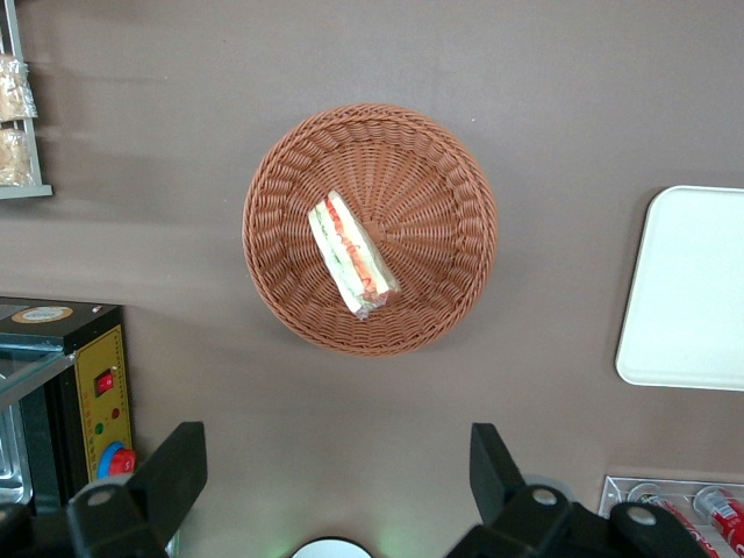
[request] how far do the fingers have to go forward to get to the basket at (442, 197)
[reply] Estimated 41 centimeters.
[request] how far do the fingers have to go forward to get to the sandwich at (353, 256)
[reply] Estimated 33 centimeters.
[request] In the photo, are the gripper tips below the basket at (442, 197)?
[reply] Yes.
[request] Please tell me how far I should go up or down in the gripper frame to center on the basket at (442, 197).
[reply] You'd move 9 centimeters up.
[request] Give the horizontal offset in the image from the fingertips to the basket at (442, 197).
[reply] It comes to 10 centimeters to the right.
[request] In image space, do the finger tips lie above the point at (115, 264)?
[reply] No.
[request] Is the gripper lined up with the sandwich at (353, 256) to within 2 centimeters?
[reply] No.
